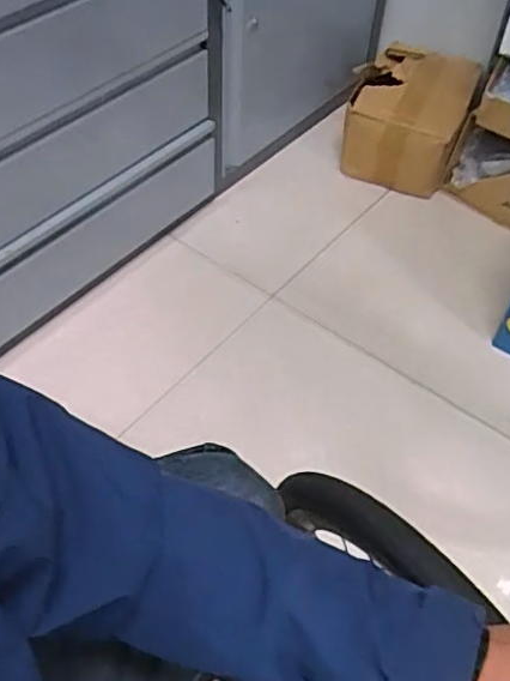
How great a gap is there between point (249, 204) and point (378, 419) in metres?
0.570

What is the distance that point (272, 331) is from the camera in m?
1.211

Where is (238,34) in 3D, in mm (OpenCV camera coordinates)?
(-29, -546, 1199)

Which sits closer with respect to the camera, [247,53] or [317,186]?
[247,53]

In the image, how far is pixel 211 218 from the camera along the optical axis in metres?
1.394

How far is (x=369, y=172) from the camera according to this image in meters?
1.444

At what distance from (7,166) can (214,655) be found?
80.9cm

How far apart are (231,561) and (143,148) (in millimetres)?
893

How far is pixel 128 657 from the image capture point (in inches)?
20.43

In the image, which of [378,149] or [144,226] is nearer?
[144,226]

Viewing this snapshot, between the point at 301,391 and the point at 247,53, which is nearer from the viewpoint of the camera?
the point at 301,391

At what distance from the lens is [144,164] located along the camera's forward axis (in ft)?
3.794

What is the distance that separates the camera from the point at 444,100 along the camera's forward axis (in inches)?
54.90

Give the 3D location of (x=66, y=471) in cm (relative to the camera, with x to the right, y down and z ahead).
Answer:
(-9.6, 6.7, 34.4)

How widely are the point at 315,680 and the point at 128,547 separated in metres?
0.137

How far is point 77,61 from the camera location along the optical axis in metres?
0.951

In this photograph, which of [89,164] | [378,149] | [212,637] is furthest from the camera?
[378,149]

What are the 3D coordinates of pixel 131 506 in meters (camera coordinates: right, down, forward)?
(-0.067, 0.090, 0.369)

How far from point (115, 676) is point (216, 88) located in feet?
3.301

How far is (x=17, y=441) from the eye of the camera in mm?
328

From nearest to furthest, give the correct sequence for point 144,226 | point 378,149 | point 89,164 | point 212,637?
point 212,637 → point 89,164 → point 144,226 → point 378,149

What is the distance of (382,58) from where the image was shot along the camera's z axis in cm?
143.6

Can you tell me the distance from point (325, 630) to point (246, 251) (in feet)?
3.369
